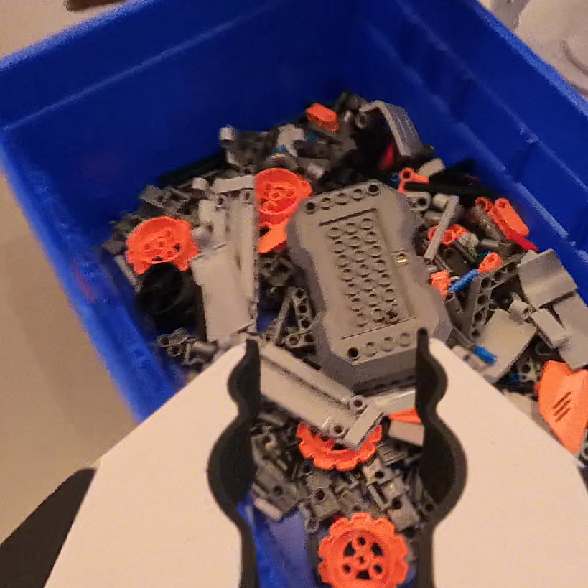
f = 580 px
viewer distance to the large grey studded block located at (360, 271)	28.0cm
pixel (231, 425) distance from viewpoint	10.1cm
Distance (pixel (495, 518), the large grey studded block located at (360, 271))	20.8cm
